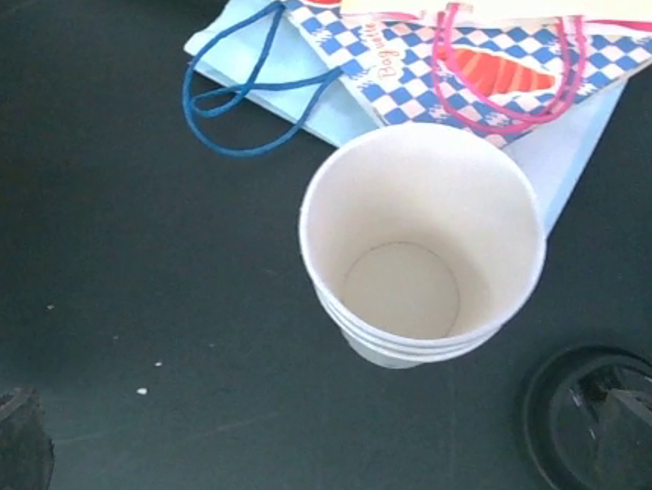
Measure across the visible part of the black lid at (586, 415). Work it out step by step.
Actual size ≈ 7.9 cm
Edge pixels: (544, 481), (629, 352)
Size in the image = √((629 - 544)² + (481 - 352)²) = 154 px
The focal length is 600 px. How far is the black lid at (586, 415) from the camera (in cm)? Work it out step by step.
Distance = focal length · actual size / size in the image = 600 · 7.9 / 154 = 30.8 cm
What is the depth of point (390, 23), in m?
0.390
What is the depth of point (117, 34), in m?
0.439
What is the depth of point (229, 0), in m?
0.445
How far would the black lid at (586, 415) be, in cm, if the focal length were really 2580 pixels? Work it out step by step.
Distance = focal length · actual size / size in the image = 2580 · 7.9 / 154 = 132.4 cm
